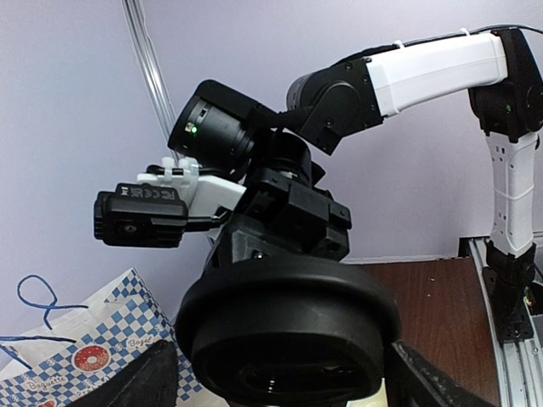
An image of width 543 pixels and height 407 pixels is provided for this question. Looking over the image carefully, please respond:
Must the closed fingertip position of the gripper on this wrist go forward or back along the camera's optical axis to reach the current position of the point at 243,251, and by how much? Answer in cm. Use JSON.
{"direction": "forward", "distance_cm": 5.2}

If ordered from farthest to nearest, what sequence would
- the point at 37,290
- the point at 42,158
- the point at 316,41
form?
the point at 316,41 → the point at 42,158 → the point at 37,290

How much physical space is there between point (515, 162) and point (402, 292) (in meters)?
0.365

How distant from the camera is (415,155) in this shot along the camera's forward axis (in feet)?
1.890

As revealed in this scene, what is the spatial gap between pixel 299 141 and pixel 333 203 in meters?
0.091

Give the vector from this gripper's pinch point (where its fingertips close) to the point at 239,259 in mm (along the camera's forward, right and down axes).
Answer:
(48, -21, -29)

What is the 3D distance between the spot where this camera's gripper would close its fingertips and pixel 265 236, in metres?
0.077

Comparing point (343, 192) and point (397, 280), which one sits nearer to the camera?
point (397, 280)

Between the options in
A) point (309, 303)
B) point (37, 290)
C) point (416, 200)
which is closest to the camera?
point (309, 303)

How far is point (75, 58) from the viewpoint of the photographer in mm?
487

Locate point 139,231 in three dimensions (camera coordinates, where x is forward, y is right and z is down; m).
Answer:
(0.150, -0.080, 0.011)

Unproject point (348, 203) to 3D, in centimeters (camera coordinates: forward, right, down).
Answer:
(69.2, 16.9, -2.0)

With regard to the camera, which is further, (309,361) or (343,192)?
(343,192)

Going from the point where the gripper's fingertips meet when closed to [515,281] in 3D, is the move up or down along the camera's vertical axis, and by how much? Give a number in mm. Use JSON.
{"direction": "down", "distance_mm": 59}

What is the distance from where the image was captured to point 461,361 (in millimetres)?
357

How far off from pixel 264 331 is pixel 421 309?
52.6cm

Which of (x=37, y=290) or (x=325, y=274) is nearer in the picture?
(x=325, y=274)

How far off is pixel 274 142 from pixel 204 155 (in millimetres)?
58

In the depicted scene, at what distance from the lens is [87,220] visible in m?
0.522

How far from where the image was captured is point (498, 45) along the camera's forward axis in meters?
0.199

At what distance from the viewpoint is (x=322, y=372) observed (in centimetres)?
8.4

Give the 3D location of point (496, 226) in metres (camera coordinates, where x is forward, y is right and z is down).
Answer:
(0.347, 0.329, 0.022)

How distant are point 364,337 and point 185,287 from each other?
30.21 inches

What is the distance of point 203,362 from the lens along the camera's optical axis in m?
0.082

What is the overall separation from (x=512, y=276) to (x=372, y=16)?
1.808 feet

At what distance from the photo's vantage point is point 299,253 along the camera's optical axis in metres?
0.162

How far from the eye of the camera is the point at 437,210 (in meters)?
0.614
